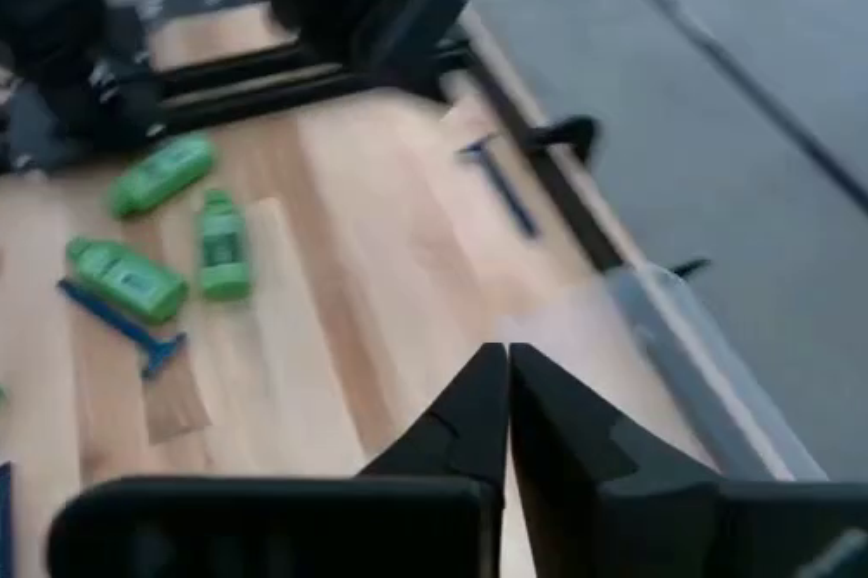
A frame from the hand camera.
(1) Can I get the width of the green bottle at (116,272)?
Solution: 1.5 in
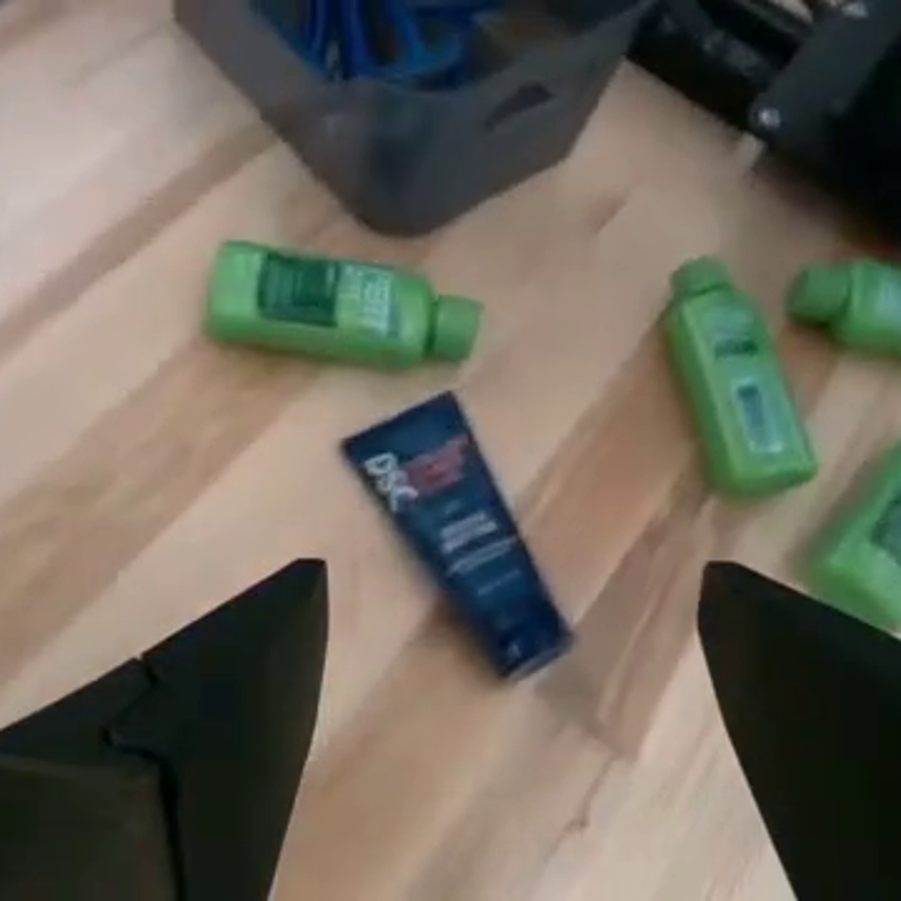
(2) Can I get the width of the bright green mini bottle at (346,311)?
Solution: 1.4 in
